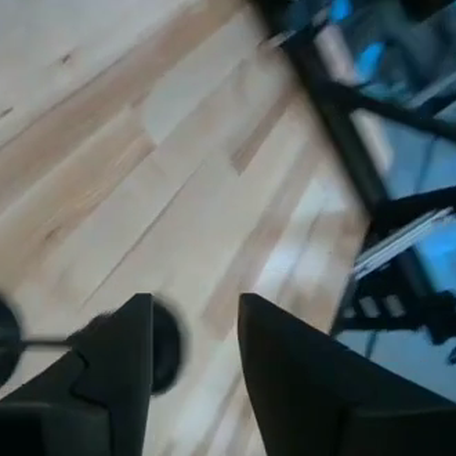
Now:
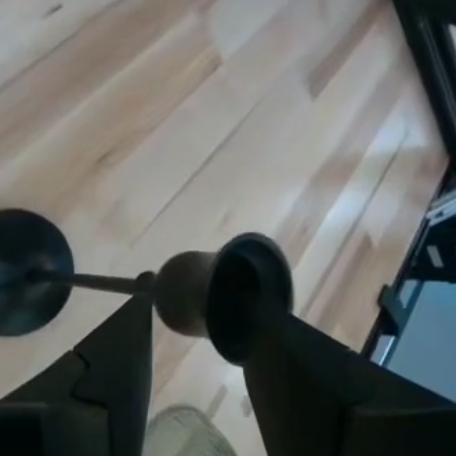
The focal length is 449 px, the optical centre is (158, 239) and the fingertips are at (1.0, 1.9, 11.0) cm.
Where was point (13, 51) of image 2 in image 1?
out of view
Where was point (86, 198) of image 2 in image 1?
[35, 270]
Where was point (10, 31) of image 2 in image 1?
out of view
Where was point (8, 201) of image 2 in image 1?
out of view
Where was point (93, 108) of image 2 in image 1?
[40, 192]
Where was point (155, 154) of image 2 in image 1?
[98, 228]
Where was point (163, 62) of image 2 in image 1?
[102, 150]
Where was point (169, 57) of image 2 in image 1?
[107, 145]
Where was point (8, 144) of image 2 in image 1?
out of view
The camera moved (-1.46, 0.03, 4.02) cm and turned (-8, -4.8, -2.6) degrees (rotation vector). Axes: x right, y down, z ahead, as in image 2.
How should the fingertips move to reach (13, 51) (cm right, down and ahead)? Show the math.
Match in image 1: out of view, so can't triangulate
Depth by eye: about 25.1 cm
Right of the camera = (x - centre x) * depth / focal length = (13 - 158) * 25.1 / 449 = -8.1 cm
Down from the camera = (y - centre y) * depth / focal length = (51 - 239) * 25.1 / 449 = -10.5 cm
Offset = (right, down, depth) - fingertips = (-8.1, -10.5, 25.1) - (1.0, 1.9, 11.0) = (-9.1, -12.4, 14.1) cm
Between the fingers? no
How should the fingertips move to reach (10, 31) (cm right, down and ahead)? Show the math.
Match in image 1: out of view, so can't triangulate
Depth by eye: about 24.9 cm
Right of the camera: about -8.3 cm
Down from the camera: about -11.7 cm
Offset = (right, down, depth) - fingertips = (-8.3, -11.7, 24.9) - (1.0, 1.9, 11.0) = (-9.3, -13.6, 13.9) cm
Between the fingers? no
